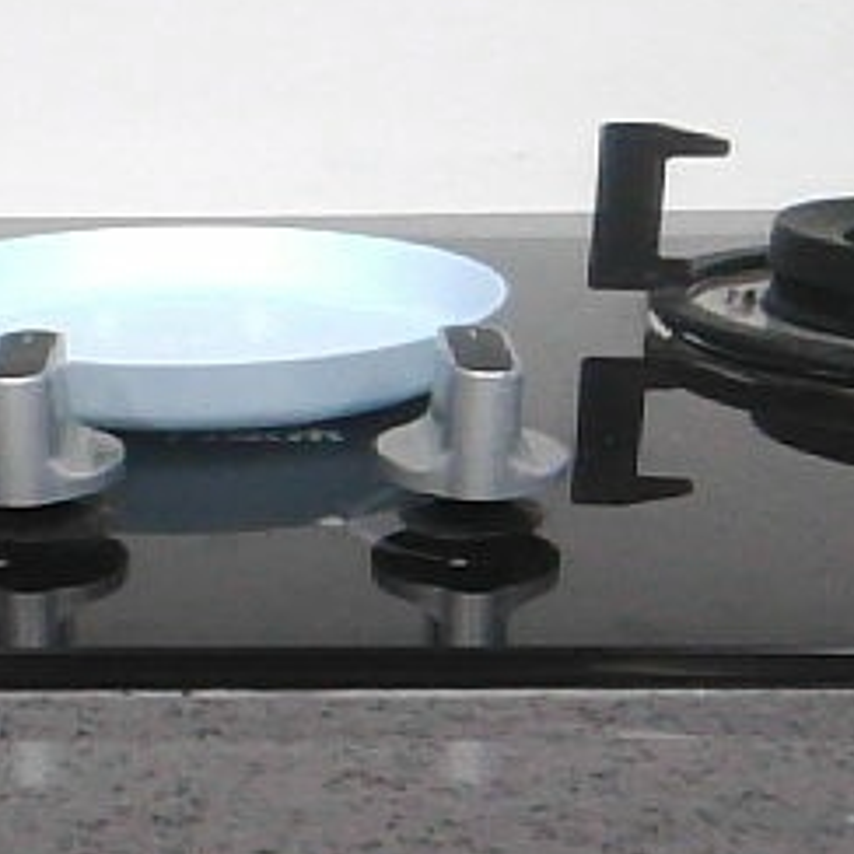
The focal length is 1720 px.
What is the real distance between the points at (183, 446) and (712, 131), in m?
0.452
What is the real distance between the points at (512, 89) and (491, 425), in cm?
47.5
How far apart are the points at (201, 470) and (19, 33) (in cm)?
41.6
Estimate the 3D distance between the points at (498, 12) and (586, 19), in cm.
3.8
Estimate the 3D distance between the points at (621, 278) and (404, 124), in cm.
27.1
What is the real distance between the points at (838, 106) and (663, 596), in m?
0.236
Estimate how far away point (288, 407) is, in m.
0.425
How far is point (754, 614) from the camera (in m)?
0.849
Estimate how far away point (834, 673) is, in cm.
31.2
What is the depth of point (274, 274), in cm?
57.2
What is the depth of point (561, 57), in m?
0.758
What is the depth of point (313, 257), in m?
0.568
